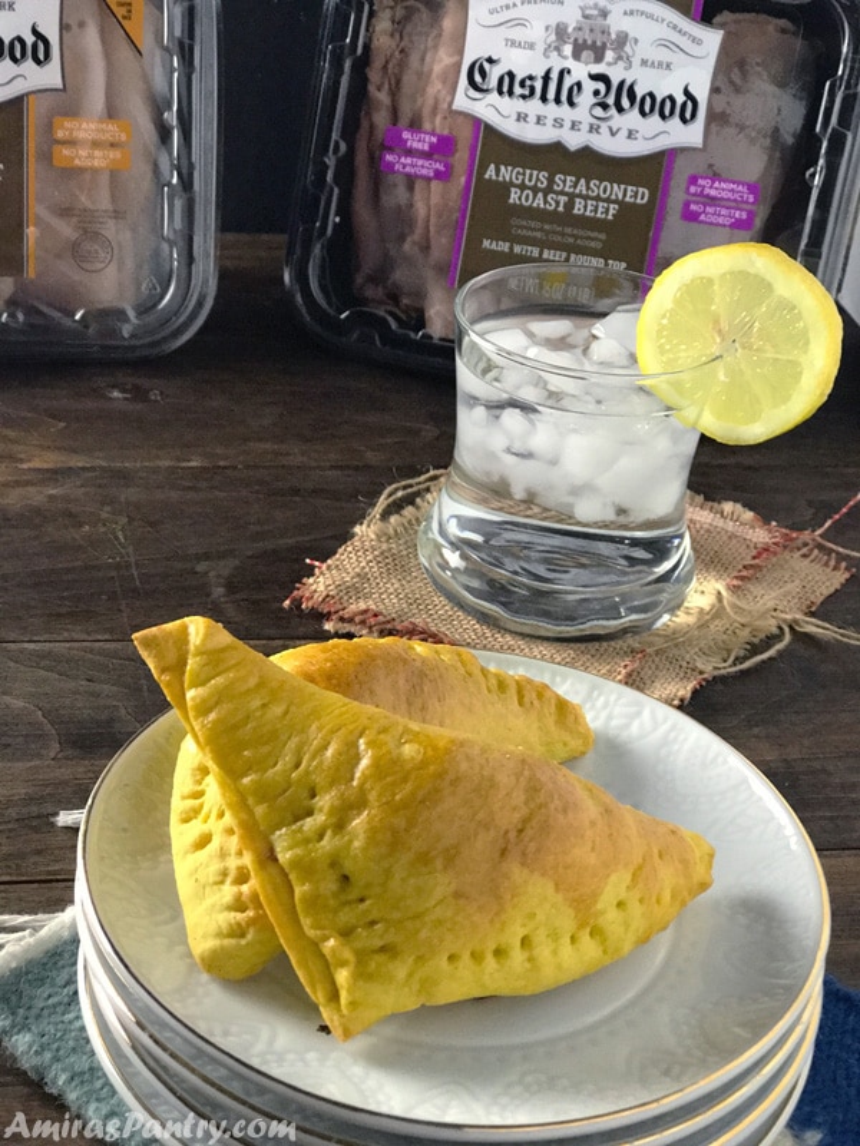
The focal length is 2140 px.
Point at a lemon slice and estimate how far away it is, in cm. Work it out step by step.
Pixel: (741, 341)
Endpoints: (655, 282), (824, 398)
Span in the image = sqrt((824 - 655)^2 + (398 - 282)^2) = 205 px
Real span: about 5.6 cm
Depth = focal length * real span / span in the image = 2140 * 5.6 / 205 = 58.5 cm
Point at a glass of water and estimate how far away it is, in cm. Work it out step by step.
Pixel: (559, 461)
Endpoints: (542, 264), (574, 636)
Span in the image = sqrt((574 - 542)^2 + (636 - 264)^2) = 373 px
Real span: about 10.5 cm
Depth = focal length * real span / span in the image = 2140 * 10.5 / 373 = 60.2 cm
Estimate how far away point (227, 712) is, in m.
0.419
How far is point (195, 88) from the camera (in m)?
0.713
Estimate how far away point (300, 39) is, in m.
0.811
